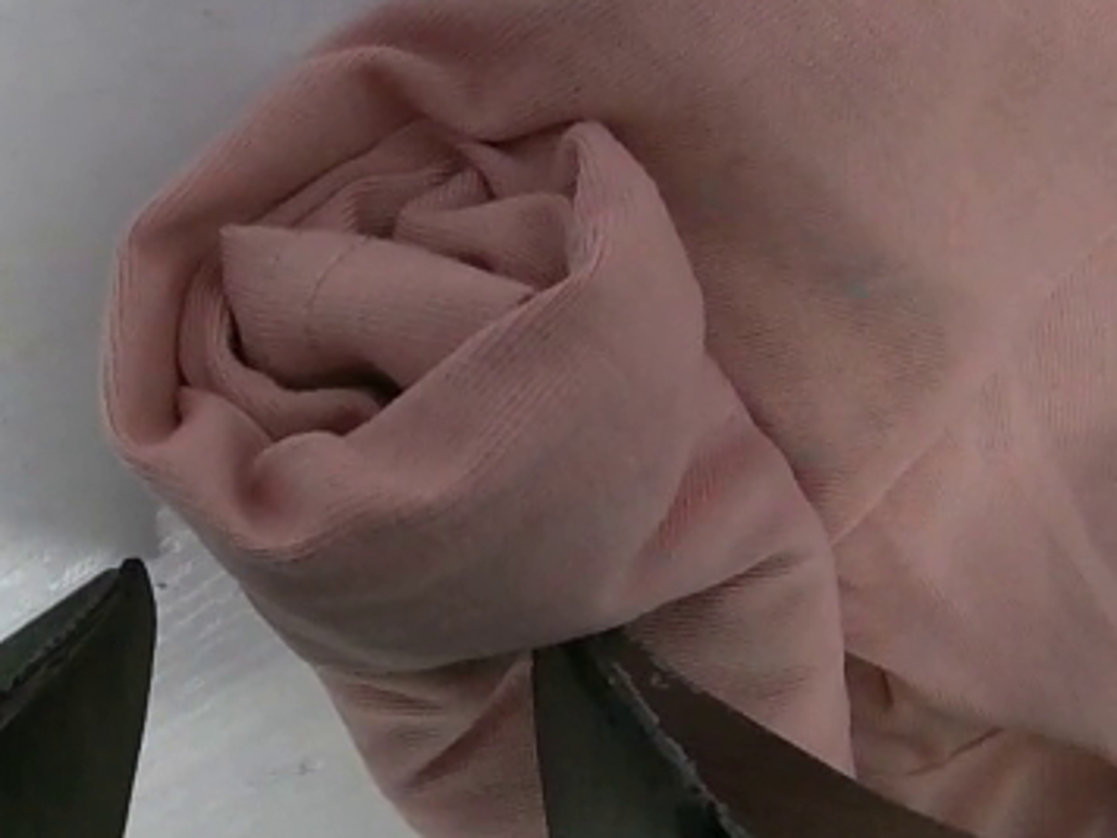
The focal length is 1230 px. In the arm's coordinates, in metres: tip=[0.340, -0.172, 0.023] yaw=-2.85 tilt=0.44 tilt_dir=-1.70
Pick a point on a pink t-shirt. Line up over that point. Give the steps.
Pink t-shirt: at (425, 390)
Going straight down, the gripper lands at: (338, 602)
Offset right in the picture ≈ 0.005 m
Offset up in the picture ≈ 0.037 m
Picture right, in the arm's axes = (cos(yaw), sin(yaw)) = (cos(-2.85), sin(-2.85)) = (-0.958, -0.287)
Picture up, in the arm's axes = (-sin(yaw), cos(yaw)) = (0.287, -0.958)
Move = offset right × picture right + offset up × picture up = 0.005 × (-0.958, -0.287) + 0.037 × (0.287, -0.958) = (0.006, -0.037) m
Goal = tip + move = (0.340, -0.172) + (0.006, -0.037) = (0.346, -0.209) m
Distance to move = √(0.006² + (-0.037)²) = 0.037 m
Already lined up (within 0.02 m)? 0.037 ≥ 0.02, so no
